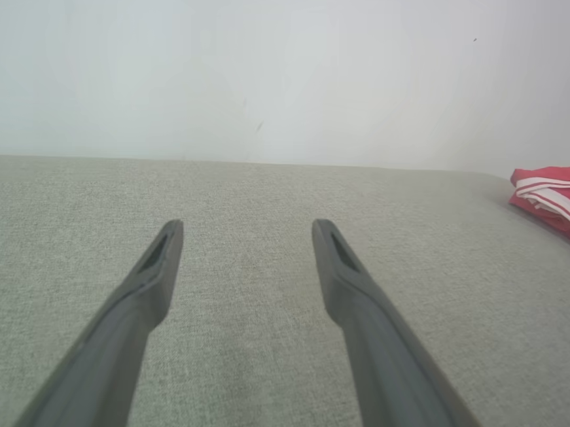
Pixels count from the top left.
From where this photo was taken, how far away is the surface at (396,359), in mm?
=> 67 mm
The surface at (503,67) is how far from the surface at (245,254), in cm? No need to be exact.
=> 71 cm
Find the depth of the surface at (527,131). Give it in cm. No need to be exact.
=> 79 cm
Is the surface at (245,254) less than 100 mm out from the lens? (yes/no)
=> no
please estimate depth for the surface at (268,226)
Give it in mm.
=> 251 mm
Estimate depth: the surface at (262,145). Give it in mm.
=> 550 mm
